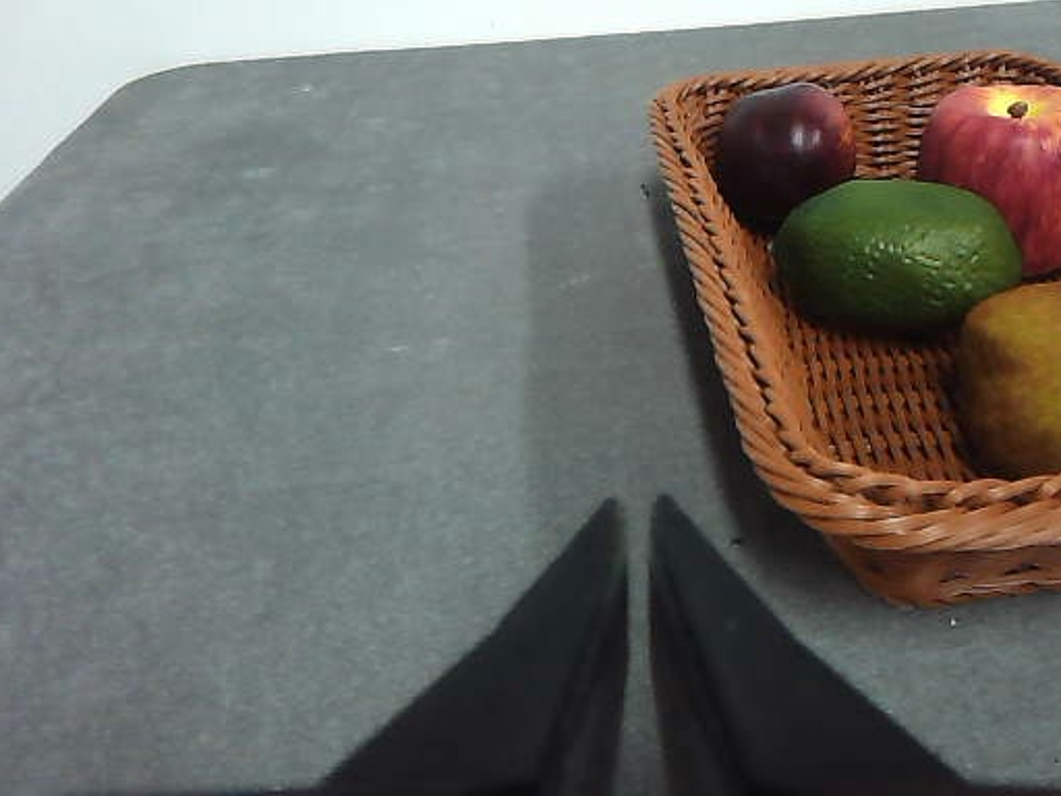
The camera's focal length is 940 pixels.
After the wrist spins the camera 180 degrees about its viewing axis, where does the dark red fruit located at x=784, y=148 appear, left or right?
Left
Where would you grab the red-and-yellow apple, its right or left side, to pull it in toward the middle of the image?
Left
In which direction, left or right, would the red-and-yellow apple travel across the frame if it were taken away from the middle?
Right
